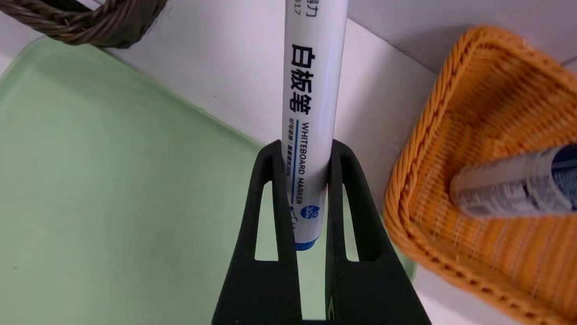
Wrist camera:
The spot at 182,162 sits 29 cm from the camera.
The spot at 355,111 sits 34 cm from the camera.
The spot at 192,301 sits 27 cm from the camera.
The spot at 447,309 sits 32 cm from the camera.
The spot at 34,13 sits 19 cm from the camera.
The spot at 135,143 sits 28 cm from the camera.
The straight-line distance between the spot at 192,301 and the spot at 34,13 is 23 cm.
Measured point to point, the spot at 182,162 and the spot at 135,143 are 4 cm apart.
